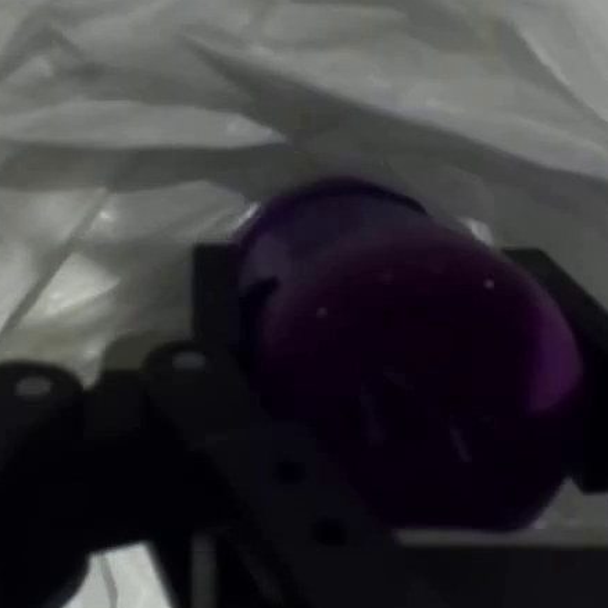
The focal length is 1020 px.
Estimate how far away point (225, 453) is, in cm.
9.8
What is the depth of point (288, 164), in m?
0.17
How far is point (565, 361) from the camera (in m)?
0.13
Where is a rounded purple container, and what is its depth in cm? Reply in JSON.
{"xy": [414, 357], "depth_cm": 13.1}
